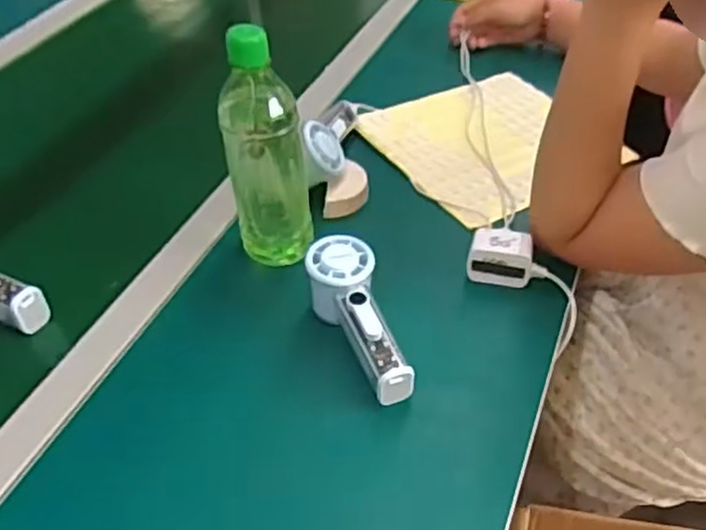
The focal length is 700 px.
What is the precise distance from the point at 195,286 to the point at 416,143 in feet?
1.021

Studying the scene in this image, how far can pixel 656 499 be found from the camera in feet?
2.581

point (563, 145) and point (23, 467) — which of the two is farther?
point (563, 145)

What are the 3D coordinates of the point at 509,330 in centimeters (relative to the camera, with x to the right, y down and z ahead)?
(14.2, 6.0, 61.8)

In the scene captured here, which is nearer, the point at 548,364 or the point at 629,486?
the point at 548,364

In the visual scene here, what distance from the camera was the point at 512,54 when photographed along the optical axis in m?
1.011

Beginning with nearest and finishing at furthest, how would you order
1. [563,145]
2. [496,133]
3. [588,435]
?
[563,145] < [588,435] < [496,133]

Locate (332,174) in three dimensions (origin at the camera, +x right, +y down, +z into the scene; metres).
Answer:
(-0.015, -0.083, 0.741)

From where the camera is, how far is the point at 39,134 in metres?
1.136

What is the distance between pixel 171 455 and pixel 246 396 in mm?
77

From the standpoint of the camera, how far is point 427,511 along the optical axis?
49.3cm

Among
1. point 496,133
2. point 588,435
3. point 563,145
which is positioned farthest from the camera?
point 496,133

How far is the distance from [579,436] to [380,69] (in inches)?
20.77

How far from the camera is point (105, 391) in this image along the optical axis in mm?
586

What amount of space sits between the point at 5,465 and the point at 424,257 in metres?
0.397

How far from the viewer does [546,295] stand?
0.640m

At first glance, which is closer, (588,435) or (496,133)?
(588,435)

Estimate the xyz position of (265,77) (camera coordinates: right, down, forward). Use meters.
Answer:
(-0.063, -0.141, 0.610)

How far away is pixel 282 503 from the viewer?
52.4 cm

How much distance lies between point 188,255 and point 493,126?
0.393 metres

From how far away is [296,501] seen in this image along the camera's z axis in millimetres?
525

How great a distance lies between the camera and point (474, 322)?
634mm

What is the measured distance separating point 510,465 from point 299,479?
0.542 ft
